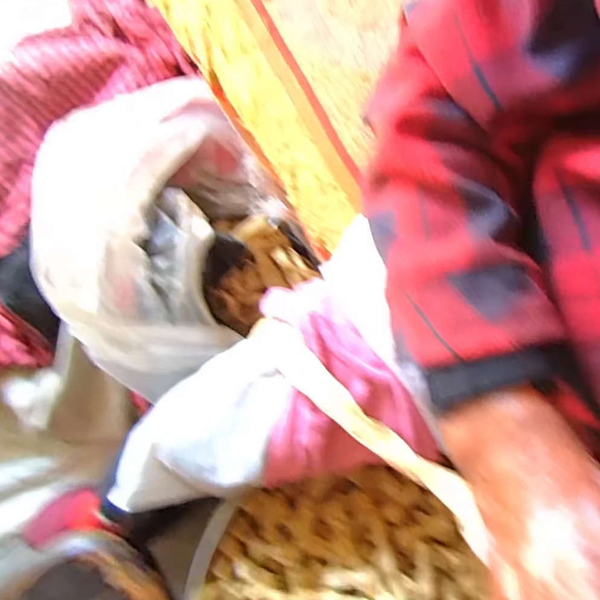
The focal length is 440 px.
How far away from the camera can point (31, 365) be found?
0.734 metres

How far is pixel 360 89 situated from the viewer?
1.444ft

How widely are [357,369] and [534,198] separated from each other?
20.1 centimetres

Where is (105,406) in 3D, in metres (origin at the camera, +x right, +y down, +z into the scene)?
(-0.286, 0.156, 0.708)

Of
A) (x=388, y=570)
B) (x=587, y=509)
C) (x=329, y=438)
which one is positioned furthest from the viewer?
(x=388, y=570)

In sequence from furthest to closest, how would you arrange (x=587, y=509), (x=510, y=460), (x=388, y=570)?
(x=388, y=570) → (x=510, y=460) → (x=587, y=509)

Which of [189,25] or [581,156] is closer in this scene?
[581,156]

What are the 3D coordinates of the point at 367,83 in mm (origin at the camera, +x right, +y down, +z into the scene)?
(71, -225, 439)

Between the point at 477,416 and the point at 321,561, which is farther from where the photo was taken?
the point at 321,561

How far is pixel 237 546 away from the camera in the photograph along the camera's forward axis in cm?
45.5

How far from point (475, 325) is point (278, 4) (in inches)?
17.29

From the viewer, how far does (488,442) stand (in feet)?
0.622

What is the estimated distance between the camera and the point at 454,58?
19.6cm

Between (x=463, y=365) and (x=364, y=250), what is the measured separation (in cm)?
20.8

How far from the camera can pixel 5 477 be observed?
32.03 inches

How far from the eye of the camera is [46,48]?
0.780 m

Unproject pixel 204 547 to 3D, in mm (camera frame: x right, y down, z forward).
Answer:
(-84, 223, 433)

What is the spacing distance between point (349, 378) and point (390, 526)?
0.593ft

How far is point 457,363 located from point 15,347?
737 mm

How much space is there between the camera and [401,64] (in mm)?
231

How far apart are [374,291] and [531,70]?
0.228m

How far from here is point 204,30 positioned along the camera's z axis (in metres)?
0.506

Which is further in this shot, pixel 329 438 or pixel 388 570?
pixel 388 570
